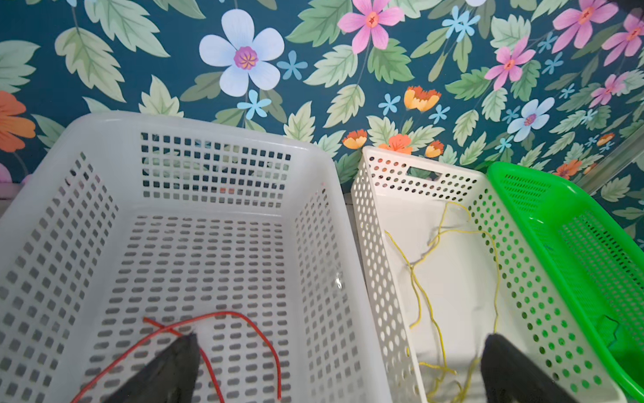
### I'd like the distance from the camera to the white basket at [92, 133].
about 296 mm

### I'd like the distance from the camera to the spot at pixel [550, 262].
about 385 mm

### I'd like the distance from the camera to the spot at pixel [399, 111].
about 418 mm

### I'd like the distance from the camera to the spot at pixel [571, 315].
about 351 mm

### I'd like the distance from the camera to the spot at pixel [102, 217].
about 323 mm

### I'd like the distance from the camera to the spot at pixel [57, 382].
about 257 mm

